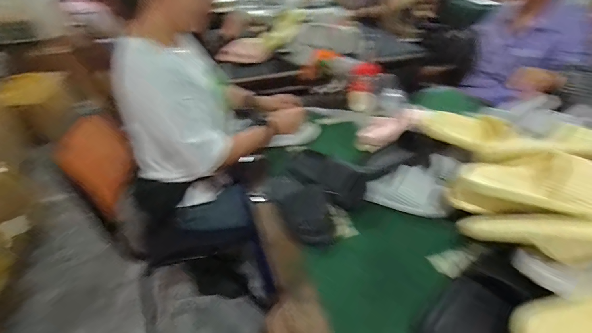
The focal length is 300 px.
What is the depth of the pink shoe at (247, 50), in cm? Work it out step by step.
Opposite edges: (215, 55), (272, 53)
True size across the view ≈ 25.3 cm
Size in the image = √((272 - 215)² + (55 - 53)²) = 57 px
Distance = focal length × true size / size in the image = 300 × 25.3 / 57 = 133.2 cm
